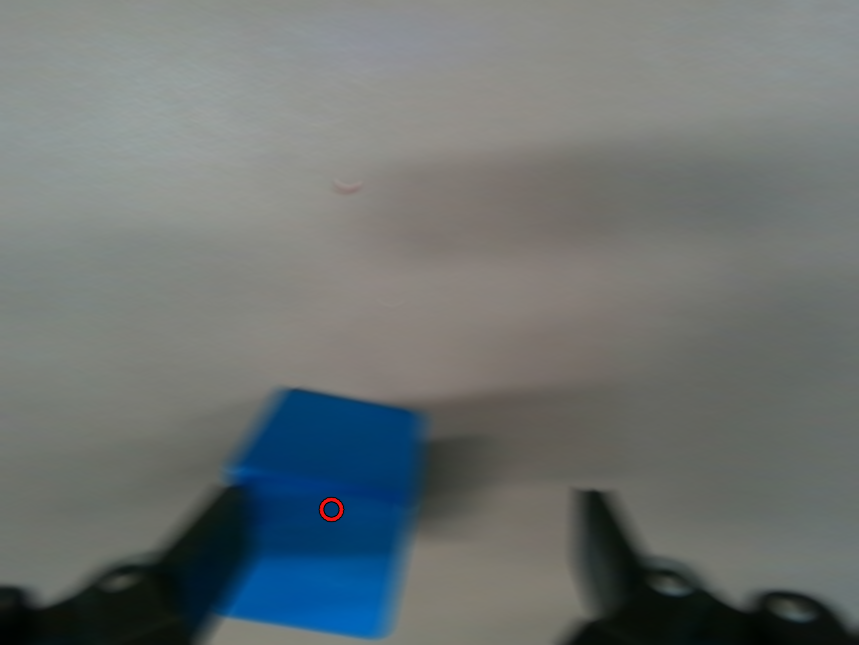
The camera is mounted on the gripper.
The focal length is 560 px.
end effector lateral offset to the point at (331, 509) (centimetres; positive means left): +2.3
